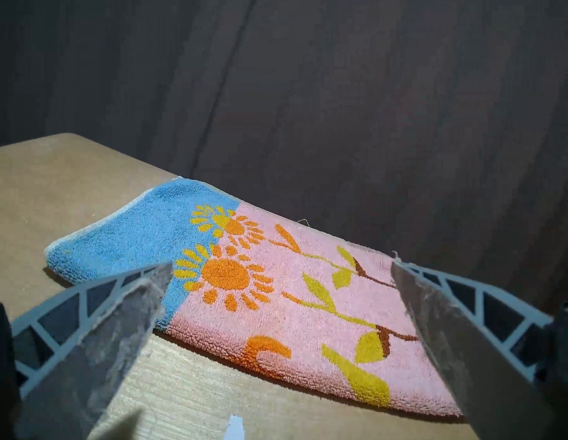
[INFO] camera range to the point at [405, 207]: 102.7 cm
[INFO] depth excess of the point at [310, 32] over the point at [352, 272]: 46.1 cm
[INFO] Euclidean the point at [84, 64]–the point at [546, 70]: 152.2 cm
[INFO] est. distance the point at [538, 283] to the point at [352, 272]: 116.5 cm
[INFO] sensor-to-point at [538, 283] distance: 109.8 cm
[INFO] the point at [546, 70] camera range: 82.9 cm
